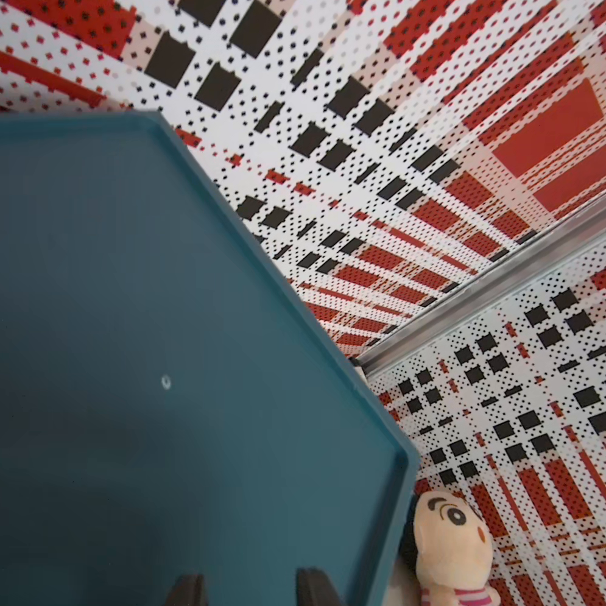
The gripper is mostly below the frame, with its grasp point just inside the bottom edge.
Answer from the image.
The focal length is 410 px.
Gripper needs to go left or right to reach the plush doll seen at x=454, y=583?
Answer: Right.
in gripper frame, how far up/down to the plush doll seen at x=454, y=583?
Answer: 31.2 centimetres down.
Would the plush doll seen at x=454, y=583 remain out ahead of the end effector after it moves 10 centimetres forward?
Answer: Yes.
